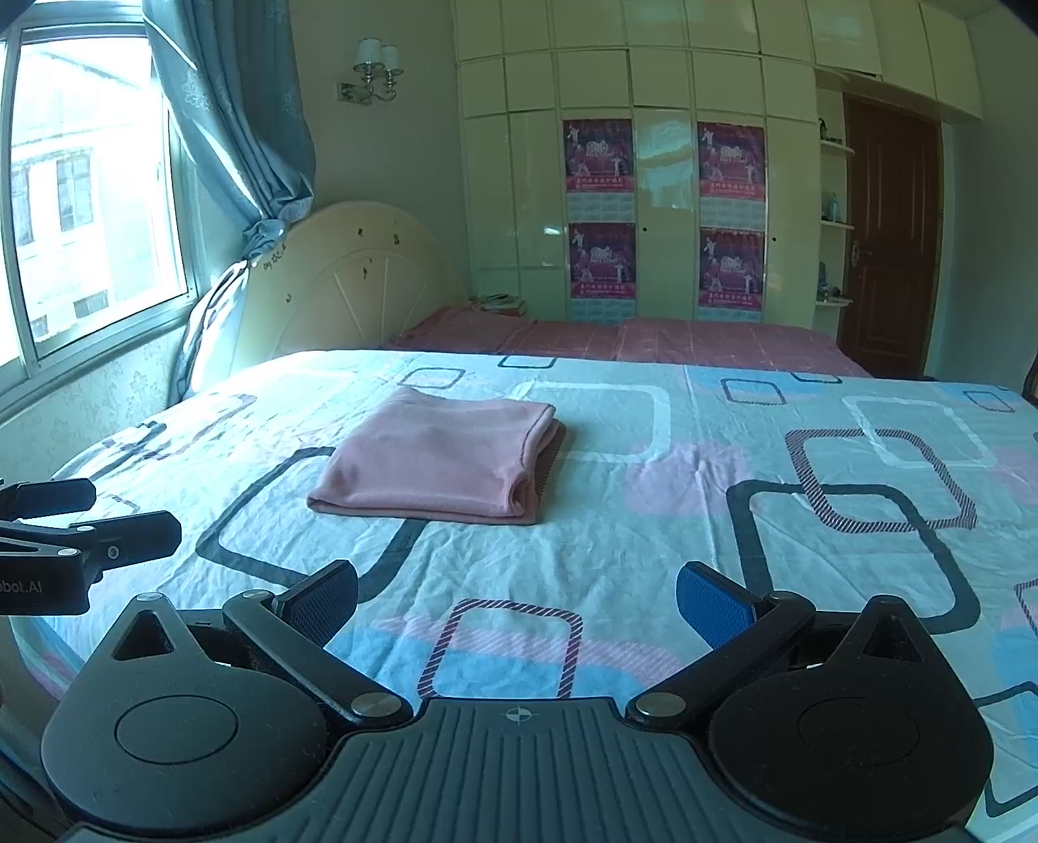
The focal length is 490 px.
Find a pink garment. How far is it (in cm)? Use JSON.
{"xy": [430, 458], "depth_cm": 53.4}
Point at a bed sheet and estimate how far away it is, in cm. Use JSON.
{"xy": [837, 490], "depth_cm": 48.1}
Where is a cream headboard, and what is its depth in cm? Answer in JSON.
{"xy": [358, 273], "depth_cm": 165.7}
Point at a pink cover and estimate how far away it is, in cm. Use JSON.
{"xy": [647, 340], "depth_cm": 179.4}
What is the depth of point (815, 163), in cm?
198.8
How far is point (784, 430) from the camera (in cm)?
62.2
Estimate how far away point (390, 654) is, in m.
0.33
